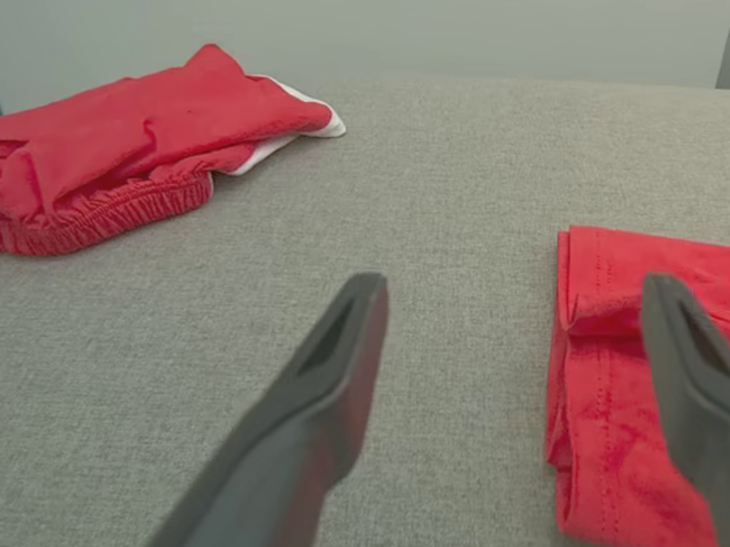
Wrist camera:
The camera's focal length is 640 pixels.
1. At what distance from the camera does the surface at (54, 500) appear, in millimeters? Leave out the unit.
229
2. Compare the surface at (345, 343) with the surface at (658, 212): which one is closer to the camera?
surface at (345, 343)
3. Of the two, the surface at (116, 424) and the surface at (253, 298), which is closest to the camera?
surface at (116, 424)
4. Which is farther from the spot the photo was taken from, the surface at (412, 226) or the surface at (657, 107)?
surface at (657, 107)
5. what is distance between the surface at (345, 343) and the surface at (657, 107)
Report lengths in millimeters. Leave out the unit.
425
